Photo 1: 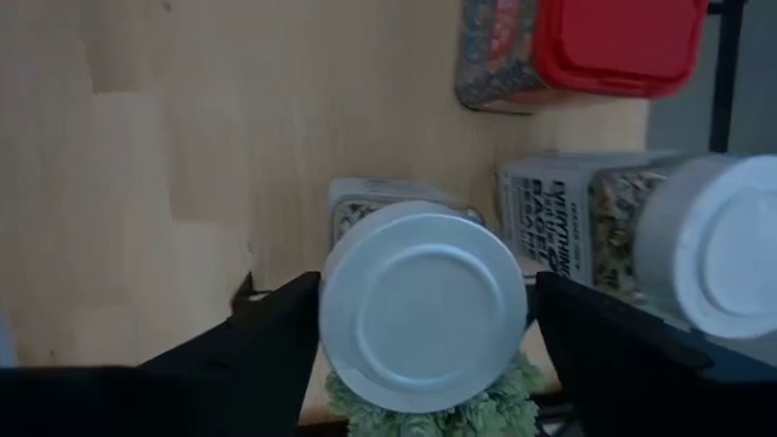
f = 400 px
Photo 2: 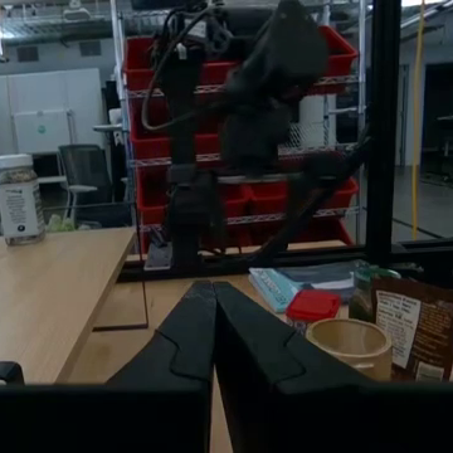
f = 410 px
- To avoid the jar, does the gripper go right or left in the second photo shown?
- right
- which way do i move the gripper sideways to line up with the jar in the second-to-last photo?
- right
